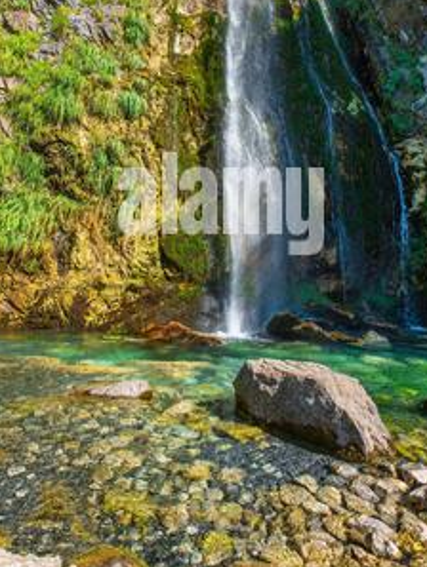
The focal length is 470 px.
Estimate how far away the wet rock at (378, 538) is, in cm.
215.3
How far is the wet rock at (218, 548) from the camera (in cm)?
210.7
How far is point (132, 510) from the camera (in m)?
2.41
